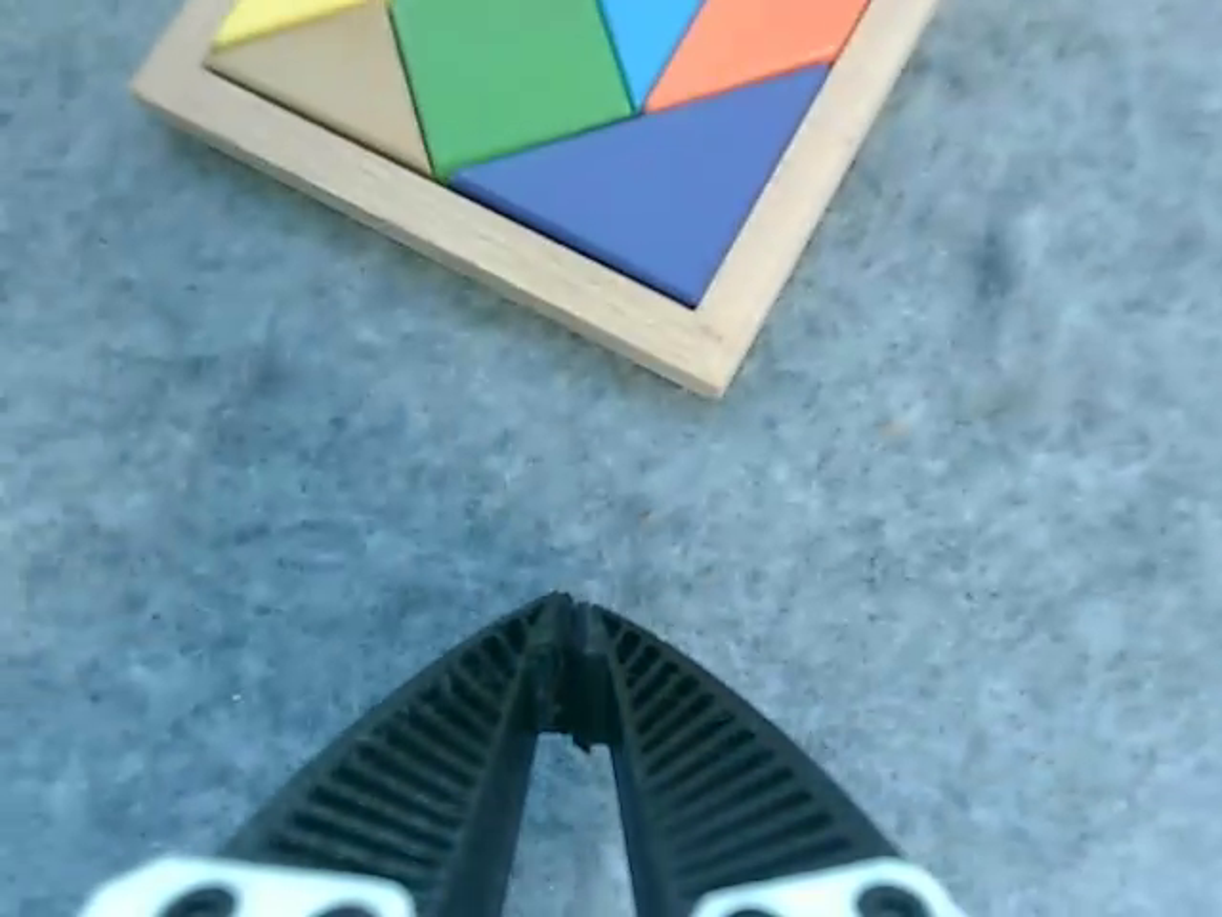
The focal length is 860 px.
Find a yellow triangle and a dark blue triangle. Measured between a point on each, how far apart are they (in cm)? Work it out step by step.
Yellow triangle: pixel (239, 29), depth ≈ 15.5 cm
Dark blue triangle: pixel (652, 191), depth ≈ 14.4 cm
Gap across the image ≈ 8.1 cm
Depth gap = 15.5 − 14.4 = 1.1 cm
Total distance = √(gap across the image² + depth gap²) = √(8.1² + 1.1²) = 8.2 cm
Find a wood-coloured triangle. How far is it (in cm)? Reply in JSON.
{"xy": [333, 67], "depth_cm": 15.3}
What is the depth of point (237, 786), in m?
0.139
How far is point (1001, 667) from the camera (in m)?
0.135
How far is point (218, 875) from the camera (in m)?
0.074
